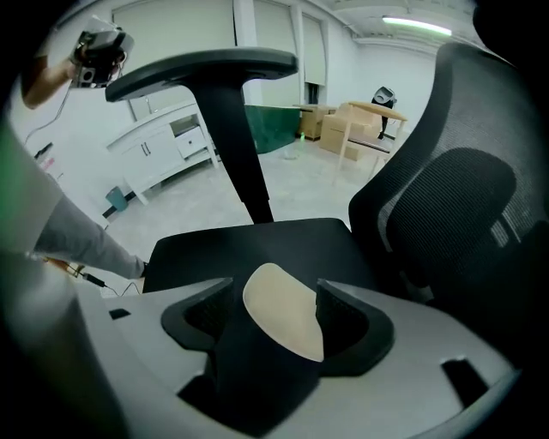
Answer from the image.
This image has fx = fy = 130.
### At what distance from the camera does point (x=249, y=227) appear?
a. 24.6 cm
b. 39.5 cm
a. 24.6 cm

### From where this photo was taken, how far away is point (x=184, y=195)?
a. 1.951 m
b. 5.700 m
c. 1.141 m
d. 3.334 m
c. 1.141 m

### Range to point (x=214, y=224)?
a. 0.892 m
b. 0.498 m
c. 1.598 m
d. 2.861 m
a. 0.892 m

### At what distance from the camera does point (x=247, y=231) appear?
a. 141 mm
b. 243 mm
b. 243 mm

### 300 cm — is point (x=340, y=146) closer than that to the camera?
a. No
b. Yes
b. Yes

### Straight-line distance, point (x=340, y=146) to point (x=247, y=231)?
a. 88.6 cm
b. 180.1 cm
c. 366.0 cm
b. 180.1 cm

